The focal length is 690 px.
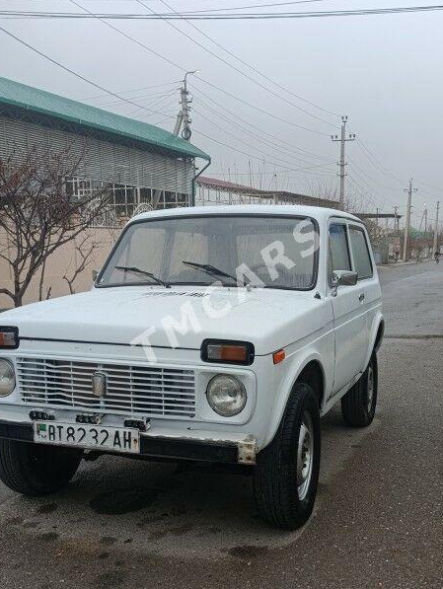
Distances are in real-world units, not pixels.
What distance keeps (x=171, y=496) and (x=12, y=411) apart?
1184mm

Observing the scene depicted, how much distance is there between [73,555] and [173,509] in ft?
2.57

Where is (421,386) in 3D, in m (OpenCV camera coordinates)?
(2.38, 1.09, 8.04)

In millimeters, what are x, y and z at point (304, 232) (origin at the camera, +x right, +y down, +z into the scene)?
(568, -420, 4748)

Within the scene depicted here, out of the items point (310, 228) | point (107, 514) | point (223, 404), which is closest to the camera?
point (223, 404)

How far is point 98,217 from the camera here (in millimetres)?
24633

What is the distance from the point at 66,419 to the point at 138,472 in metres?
1.35

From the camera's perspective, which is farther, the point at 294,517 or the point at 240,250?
the point at 240,250

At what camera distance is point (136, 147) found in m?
32.3

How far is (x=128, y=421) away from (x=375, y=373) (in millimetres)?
3581

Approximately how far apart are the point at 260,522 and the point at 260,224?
198 cm

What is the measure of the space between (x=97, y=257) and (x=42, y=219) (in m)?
6.02

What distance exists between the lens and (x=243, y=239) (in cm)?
466

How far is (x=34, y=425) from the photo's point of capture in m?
3.64

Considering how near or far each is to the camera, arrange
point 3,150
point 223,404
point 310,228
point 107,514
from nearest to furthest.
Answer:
point 223,404 → point 107,514 → point 310,228 → point 3,150

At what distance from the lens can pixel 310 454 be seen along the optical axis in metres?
4.01

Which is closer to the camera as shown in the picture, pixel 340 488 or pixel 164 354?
pixel 164 354

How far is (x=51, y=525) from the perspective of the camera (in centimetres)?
391

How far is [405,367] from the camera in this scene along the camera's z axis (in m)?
9.36

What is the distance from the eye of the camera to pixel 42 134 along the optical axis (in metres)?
26.3

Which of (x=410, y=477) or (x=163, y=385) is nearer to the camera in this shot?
(x=163, y=385)

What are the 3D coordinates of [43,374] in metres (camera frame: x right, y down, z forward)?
(-0.95, 0.43, 3.69)

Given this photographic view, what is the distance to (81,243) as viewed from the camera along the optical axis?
2287 cm
